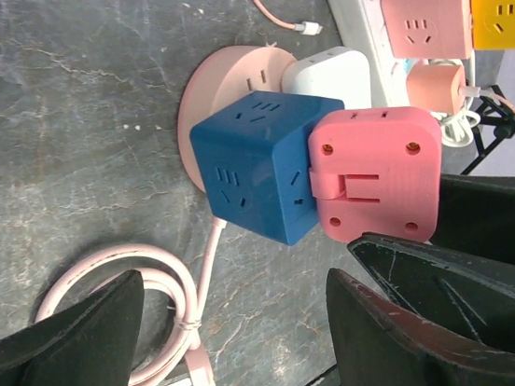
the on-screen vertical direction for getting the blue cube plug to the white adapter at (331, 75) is up
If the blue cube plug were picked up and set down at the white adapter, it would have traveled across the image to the right.
